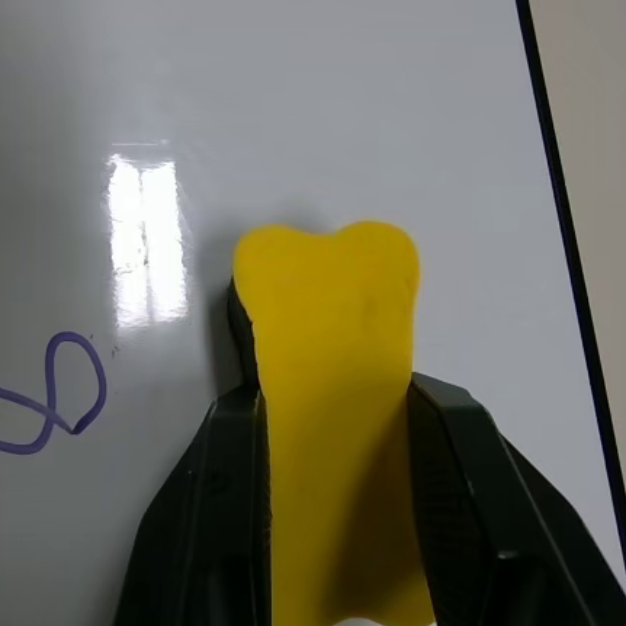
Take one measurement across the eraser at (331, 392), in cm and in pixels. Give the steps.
Physical size ≈ 6.3 cm
Edges: (324, 234), (343, 620)
Size in pixels = √((343 − 324)² + (620 − 234)²) = 386 px
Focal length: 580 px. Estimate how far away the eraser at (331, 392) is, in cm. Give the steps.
Distance from the camera = focal length × physical size / size in pixels = 580 × 6.3 / 386 = 9.5 cm
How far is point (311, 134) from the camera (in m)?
0.12
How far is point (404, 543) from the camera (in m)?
0.09
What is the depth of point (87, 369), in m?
0.10
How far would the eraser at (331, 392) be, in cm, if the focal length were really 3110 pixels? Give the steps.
Distance from the camera = focal length × physical size / size in pixels = 3110 × 6.3 / 386 = 50.8 cm
